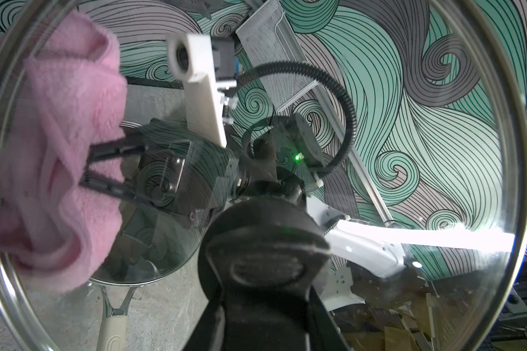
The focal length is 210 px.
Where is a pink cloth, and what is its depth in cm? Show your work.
Location: (58, 221)
Edges: (54, 291), (68, 15)
Apparent size = √((68 - 54)² + (291 - 15)²) = 276 px
Actual size ≈ 16.4 cm
Depth = focal length × actual size / apparent size = 210 × 16.4 / 276 = 12.5 cm
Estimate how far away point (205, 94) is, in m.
0.174
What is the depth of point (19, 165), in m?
0.125
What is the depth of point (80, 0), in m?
0.109
